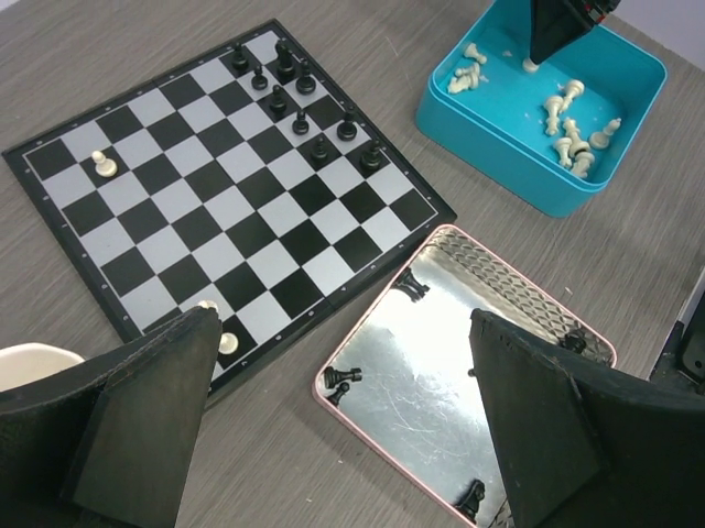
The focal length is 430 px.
Prompt: From where this photo was taken, how far away is the point at column 40, row 490?
Options: 64 mm | 112 mm
Response: 64 mm

Prompt: Which of the point at column 358, row 509 and the point at column 490, row 317 is at the greater distance from the camera?
Options: the point at column 490, row 317 | the point at column 358, row 509
Response: the point at column 358, row 509

Prompt: What's the camera's distance to the point at column 336, row 336?
Options: 120 mm | 207 mm | 357 mm
Response: 357 mm

Prompt: what is distance of the point at column 441, row 249 to the camera
Options: 195 mm | 770 mm | 99 mm | 388 mm
Response: 388 mm

